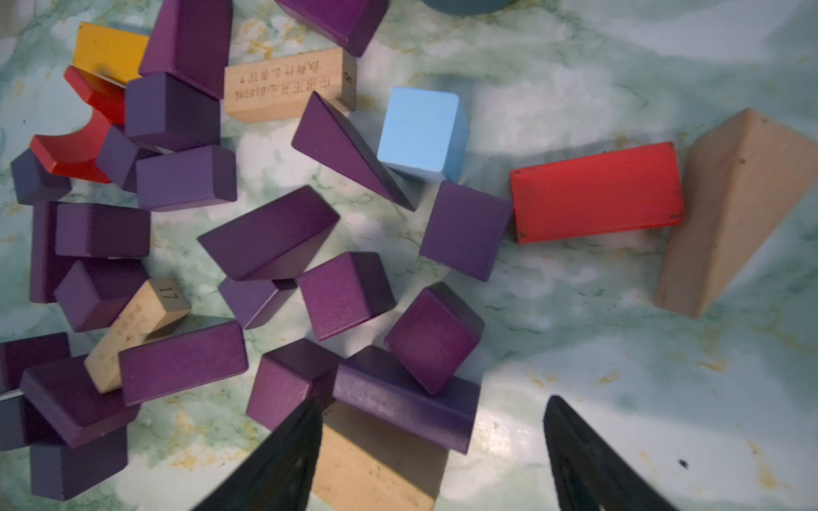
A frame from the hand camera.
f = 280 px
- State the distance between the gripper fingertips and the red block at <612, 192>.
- Around 10.5 cm, I'd say.
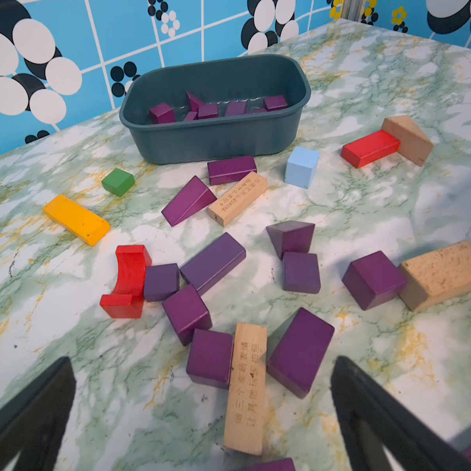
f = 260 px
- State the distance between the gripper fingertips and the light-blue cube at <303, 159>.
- Around 26.4 cm, I'd say.
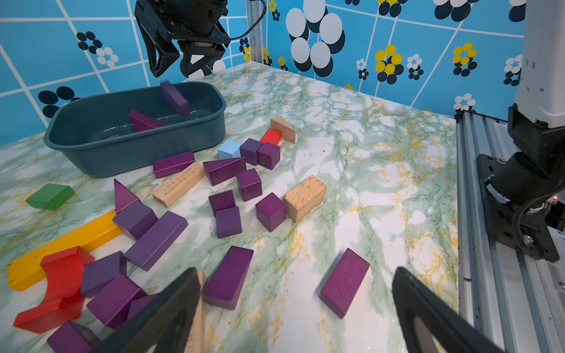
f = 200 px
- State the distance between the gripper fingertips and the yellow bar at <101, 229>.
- Around 26.3 cm, I'd say.
